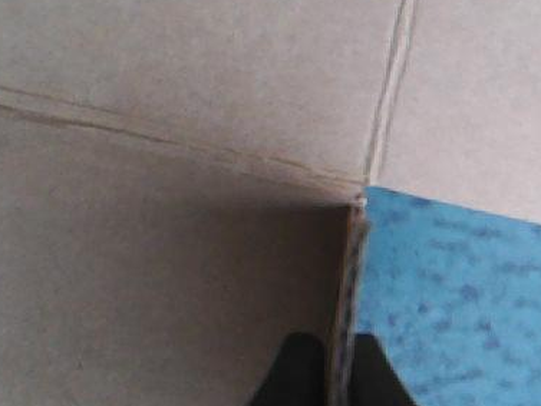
Depth estimate for point (302, 360), please. Round it. Tell me briefly. -> 4 inches or so.
What is the distance between point (22, 27) and point (313, 382), measured point to point? Round it. Tell me briefly. -> 4 inches
From the camera's point of view, which is nearer: point (22, 27) or point (320, 390)? Tell me briefly. -> Point (320, 390) sits closer.
Point (300, 337) — depth? Round it. Tell me briefly. -> I'd say 5 inches.
